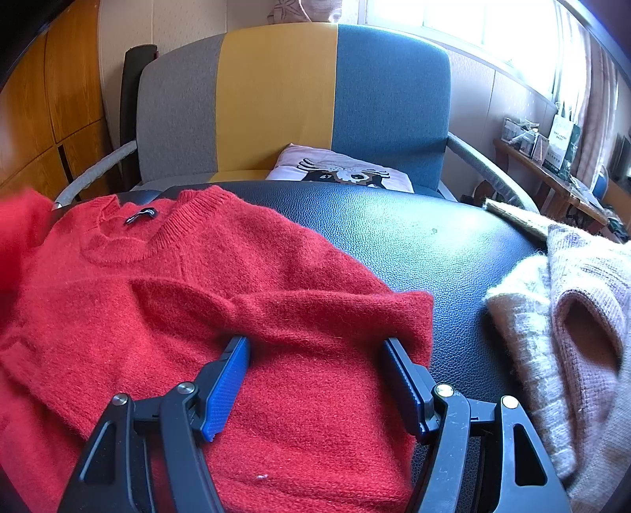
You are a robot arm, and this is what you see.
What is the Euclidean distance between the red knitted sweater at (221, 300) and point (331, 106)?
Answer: 70.4 cm
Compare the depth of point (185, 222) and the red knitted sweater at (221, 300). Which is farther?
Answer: point (185, 222)
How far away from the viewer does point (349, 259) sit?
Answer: 14.9 cm
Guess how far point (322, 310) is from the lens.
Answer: 11.0 cm
